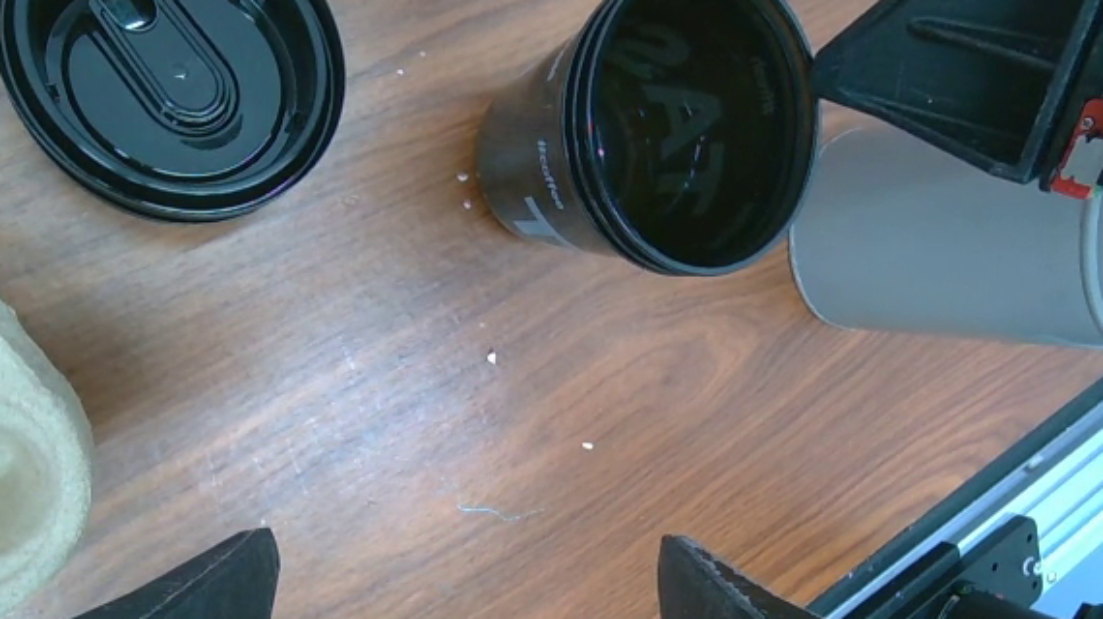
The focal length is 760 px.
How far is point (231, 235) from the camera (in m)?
0.264
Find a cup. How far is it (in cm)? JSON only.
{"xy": [655, 146], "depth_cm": 26.9}
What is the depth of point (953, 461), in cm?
48.5
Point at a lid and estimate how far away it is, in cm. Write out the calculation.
Pixel: (177, 86)
Opposite edges: (6, 86), (343, 86)
Span in the image = 343 - 6 = 337 px
True span ~ 8.8 cm
Depth = focal length * true span / span in the image = 760 * 8.8 / 337 = 19.8 cm
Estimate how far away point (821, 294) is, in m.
0.386
